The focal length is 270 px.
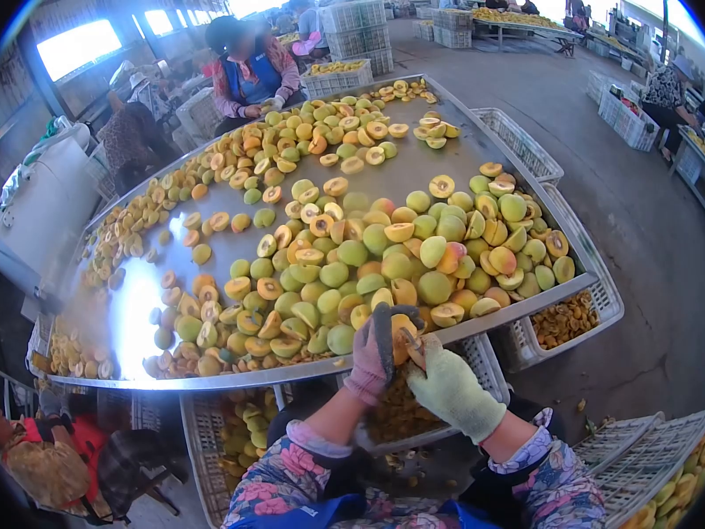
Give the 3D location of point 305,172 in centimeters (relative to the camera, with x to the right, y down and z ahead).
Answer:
(-15.0, -29.0, 81.2)

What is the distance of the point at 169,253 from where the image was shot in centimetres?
79.0

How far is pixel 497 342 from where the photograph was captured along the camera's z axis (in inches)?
28.88

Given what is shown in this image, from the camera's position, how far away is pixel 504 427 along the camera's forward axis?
0.237 meters

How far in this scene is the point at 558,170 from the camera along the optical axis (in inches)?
30.20

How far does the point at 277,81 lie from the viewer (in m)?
1.051

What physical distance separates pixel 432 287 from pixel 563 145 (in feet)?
5.280

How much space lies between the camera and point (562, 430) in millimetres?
545

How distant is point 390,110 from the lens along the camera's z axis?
0.881 metres

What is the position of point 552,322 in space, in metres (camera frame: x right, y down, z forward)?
(0.584, 0.171, 0.617)

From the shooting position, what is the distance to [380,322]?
12.99 inches

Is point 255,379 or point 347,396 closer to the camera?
point 347,396

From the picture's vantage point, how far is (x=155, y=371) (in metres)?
0.523

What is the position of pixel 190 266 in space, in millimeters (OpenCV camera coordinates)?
(-516, 9, 747)

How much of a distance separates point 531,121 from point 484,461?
1.990 meters

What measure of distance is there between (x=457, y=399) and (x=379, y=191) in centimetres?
52.1

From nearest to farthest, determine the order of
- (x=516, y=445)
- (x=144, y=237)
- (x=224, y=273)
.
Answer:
1. (x=516, y=445)
2. (x=224, y=273)
3. (x=144, y=237)

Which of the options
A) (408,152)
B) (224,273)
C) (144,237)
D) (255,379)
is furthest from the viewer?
(144,237)

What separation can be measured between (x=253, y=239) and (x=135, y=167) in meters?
1.529

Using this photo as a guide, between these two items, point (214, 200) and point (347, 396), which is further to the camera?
point (214, 200)

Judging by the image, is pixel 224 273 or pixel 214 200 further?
pixel 214 200

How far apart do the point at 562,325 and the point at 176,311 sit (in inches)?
42.55

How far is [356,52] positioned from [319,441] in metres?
2.649
